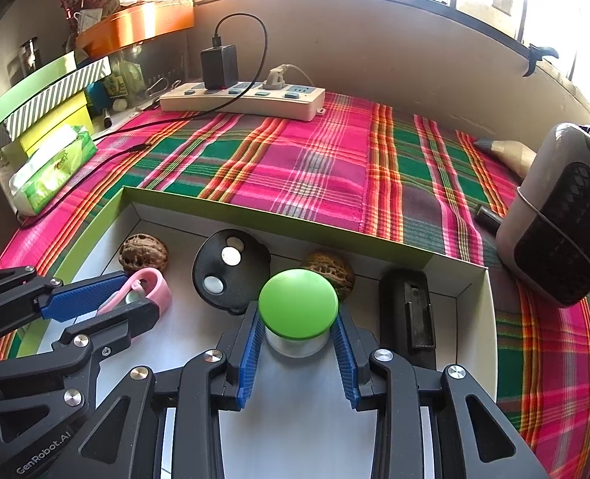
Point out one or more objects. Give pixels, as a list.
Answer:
- green-capped clear jar (298, 303)

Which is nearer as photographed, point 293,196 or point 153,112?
point 293,196

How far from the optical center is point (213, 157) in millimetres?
222

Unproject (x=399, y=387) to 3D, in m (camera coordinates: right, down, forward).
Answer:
(0.031, 0.044, 0.060)

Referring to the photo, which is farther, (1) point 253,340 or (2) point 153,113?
(2) point 153,113

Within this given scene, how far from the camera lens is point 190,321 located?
0.123 meters

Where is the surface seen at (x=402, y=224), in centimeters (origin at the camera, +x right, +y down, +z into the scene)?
(8.1, -1.1, 17.5)

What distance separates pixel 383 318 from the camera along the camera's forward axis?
0.119 m

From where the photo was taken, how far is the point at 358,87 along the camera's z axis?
39.1 centimetres

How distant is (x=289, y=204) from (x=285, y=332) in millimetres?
107

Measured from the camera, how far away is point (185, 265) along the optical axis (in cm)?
14.5

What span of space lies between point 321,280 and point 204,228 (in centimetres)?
8.6

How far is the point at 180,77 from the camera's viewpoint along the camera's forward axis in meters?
0.427

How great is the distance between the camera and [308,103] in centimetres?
26.2

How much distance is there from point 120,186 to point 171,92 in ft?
0.729

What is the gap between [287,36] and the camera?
0.356 metres

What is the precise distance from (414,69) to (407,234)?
1.184 feet
